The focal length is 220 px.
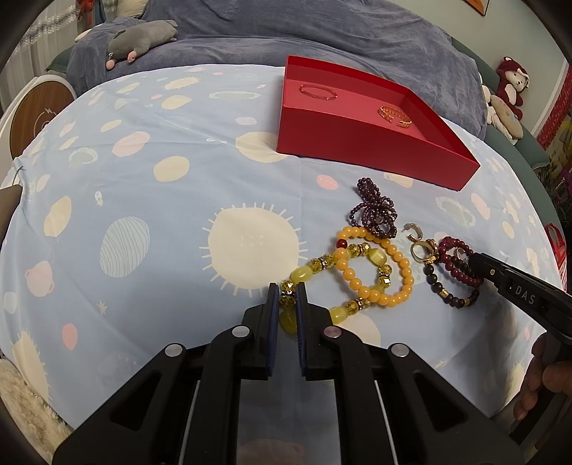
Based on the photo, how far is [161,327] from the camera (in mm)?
103

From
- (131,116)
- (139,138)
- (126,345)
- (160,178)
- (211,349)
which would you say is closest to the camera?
(211,349)

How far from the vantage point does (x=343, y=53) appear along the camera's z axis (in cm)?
73.3

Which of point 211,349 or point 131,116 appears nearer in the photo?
point 211,349

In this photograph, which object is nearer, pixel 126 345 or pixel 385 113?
pixel 126 345

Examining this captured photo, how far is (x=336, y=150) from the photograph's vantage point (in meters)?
0.189

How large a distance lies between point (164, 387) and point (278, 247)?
0.110 m

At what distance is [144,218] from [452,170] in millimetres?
307

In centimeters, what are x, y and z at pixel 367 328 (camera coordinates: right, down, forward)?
(5.0, 6.0, 12.1)

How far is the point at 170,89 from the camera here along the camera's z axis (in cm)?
26.6

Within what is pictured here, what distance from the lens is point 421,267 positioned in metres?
0.152

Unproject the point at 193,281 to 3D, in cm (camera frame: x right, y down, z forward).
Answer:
(-5.6, 3.0, 12.2)

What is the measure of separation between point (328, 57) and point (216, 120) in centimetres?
78.8

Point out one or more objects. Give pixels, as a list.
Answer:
- yellow-green bead bracelet (304, 275)
- round wooden stool (39, 111)
- orange bead bracelet (375, 271)
- grey plush toy (142, 37)

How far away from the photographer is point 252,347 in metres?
0.070

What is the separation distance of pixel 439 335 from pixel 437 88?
4.027 feet

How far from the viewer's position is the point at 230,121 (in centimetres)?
21.9

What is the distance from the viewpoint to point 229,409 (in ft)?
0.132
